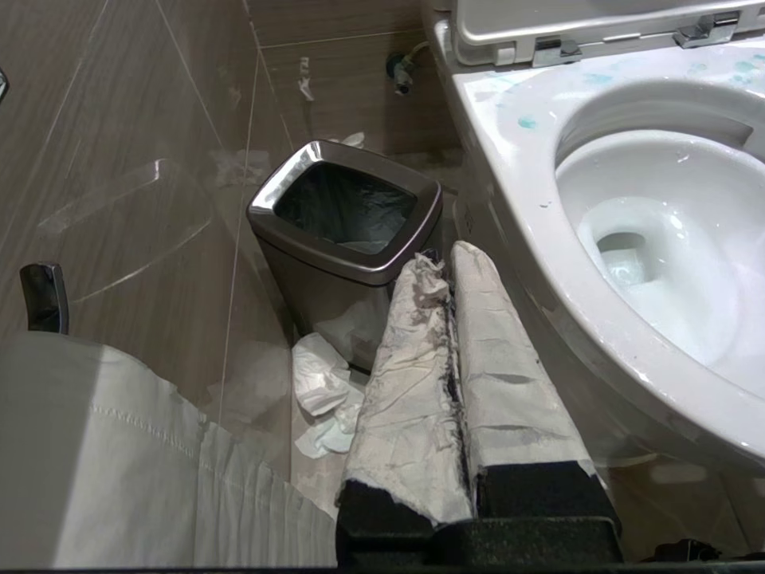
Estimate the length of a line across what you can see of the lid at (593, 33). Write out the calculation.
True size ~ 33.3 cm
Endpoints: (453, 33), (734, 33)
Size in pixels = 734 - 453 = 281 px
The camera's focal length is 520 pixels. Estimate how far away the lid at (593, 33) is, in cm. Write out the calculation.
Depth = focal length * true size / size in pixels = 520 * 33.3 / 281 = 61.6 cm
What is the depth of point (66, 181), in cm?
35.4
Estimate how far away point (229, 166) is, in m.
0.715
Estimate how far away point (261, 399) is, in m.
0.738
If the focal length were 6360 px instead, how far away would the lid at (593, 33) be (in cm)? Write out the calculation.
Depth = focal length * true size / size in pixels = 6360 * 33.3 / 281 = 753.7 cm
